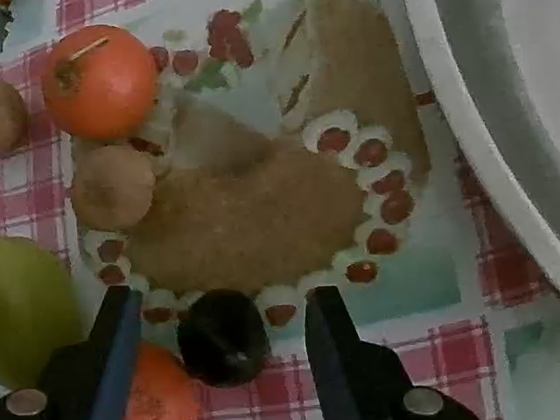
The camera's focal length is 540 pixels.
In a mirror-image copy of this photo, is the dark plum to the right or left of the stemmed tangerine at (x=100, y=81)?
Left.
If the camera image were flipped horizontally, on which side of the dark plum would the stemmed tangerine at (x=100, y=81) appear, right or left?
Right.
